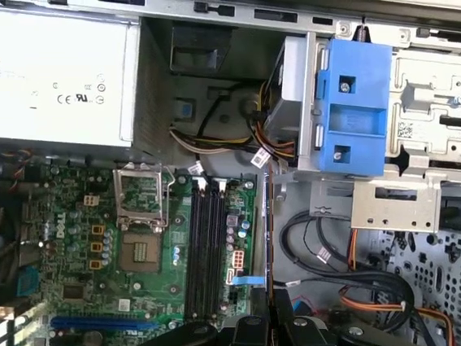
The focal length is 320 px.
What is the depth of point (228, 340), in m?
0.11
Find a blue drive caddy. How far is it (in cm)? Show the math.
Position in the image: (357, 98)
Edge pixels: (347, 172), (355, 41)
Apparent size = √((355 - 347)² + (172 - 41)²) = 131 px
Actual size ≈ 8.2 cm
Distance = focal length · actual size / apparent size = 320 · 8.2 / 131 = 20.0 cm
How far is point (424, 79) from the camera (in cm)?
21.1
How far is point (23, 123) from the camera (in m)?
0.20
